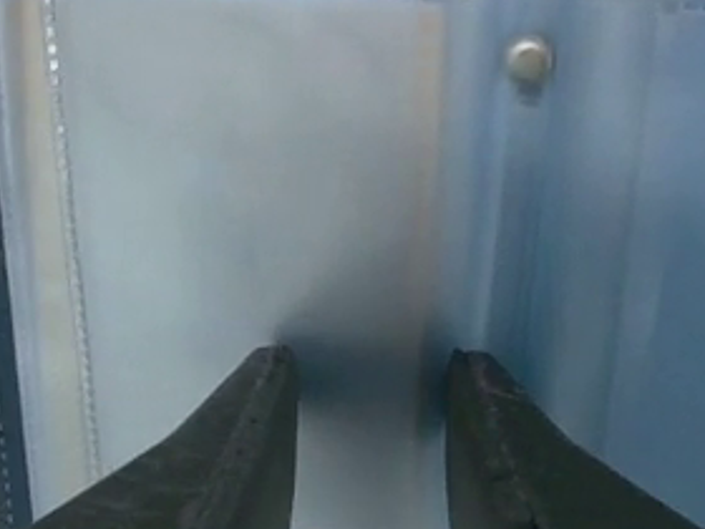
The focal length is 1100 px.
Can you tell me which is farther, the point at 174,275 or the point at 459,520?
the point at 174,275

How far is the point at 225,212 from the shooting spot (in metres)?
0.14

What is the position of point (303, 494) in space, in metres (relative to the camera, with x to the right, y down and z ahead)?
(-0.007, 0.033, 0.157)

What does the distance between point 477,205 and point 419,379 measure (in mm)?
25

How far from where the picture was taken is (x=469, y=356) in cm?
13.6

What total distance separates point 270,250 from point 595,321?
0.04 metres

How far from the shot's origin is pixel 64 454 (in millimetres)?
173

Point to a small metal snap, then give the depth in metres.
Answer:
(530, 61), 0.131 metres

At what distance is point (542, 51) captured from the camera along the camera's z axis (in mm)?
131

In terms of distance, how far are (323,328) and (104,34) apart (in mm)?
47

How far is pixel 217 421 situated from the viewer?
112mm

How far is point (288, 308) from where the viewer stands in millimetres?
145

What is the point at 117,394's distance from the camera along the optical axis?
16.0 cm

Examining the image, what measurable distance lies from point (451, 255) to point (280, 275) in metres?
0.02

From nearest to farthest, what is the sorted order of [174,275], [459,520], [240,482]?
[240,482]
[459,520]
[174,275]

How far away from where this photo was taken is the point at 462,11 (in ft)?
0.42

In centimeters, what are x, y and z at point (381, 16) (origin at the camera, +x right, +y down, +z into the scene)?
(0.3, -2.9, 12.7)
